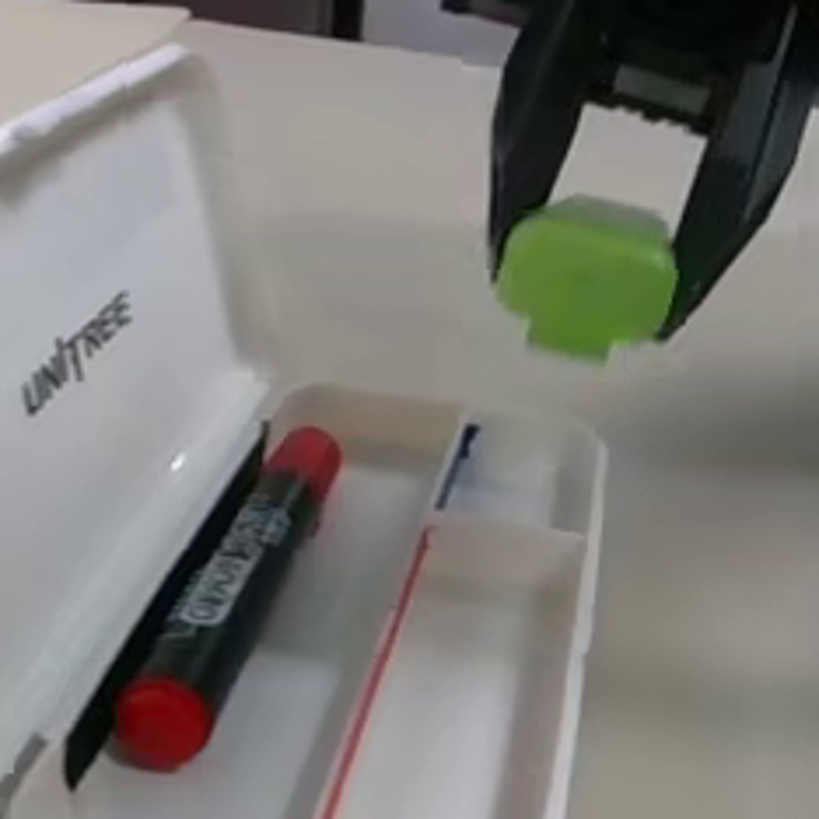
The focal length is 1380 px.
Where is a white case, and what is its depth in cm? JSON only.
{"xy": [5, 393], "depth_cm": 22.7}
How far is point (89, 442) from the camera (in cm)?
25.5
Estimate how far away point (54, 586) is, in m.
0.239
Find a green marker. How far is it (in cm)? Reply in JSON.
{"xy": [586, 271], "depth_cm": 24.3}
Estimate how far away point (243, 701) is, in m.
0.282
